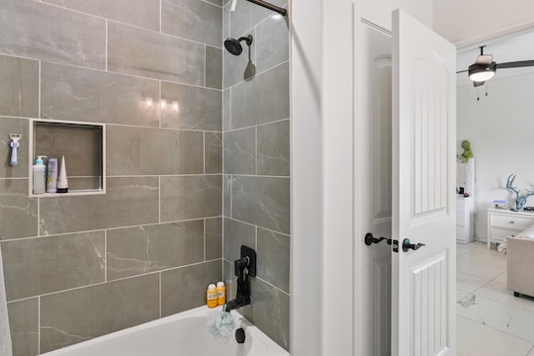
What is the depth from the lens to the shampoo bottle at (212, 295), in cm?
192.9
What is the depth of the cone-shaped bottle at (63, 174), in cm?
152.0
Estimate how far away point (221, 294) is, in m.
1.960
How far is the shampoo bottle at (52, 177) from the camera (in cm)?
149.4
